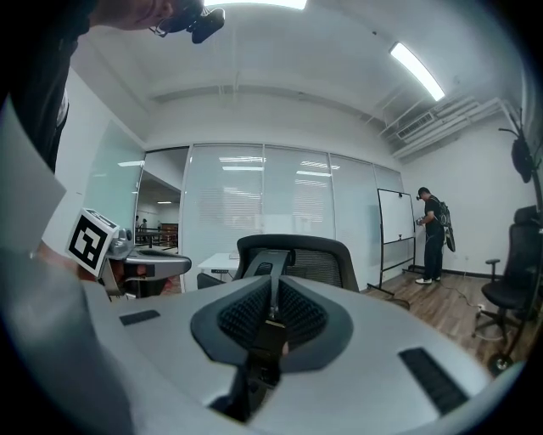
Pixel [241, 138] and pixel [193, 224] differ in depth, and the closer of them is pixel [193, 224].
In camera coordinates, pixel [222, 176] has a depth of 1.62 metres.
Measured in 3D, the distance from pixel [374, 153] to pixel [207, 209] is 3.23 metres.
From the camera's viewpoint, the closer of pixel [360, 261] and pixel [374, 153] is pixel [360, 261].
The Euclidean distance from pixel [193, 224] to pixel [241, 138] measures 1.39 metres.
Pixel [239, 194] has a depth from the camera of 1.64 metres.
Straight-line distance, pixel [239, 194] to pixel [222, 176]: 0.35 metres.
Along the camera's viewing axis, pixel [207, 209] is 1.53 metres out.
